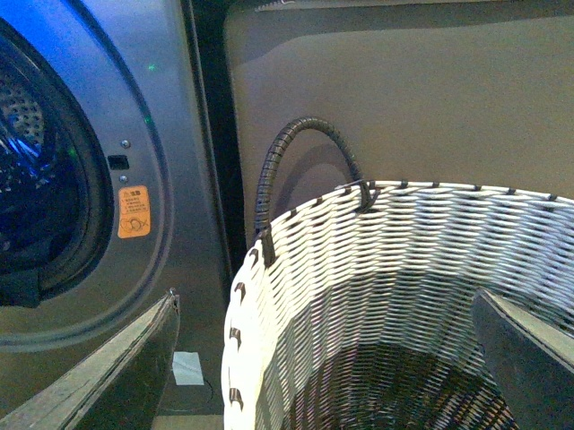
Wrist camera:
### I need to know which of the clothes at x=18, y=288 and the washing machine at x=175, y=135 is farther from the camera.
The clothes.

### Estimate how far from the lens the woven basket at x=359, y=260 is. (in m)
Around 0.414 m.

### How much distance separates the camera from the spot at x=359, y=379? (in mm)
Around 516 mm.

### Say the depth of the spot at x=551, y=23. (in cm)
Around 30.5 cm.

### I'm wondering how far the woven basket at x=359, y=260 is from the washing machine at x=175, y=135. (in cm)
Around 24.1 cm.

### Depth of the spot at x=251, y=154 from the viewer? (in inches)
Around 14.7 in.

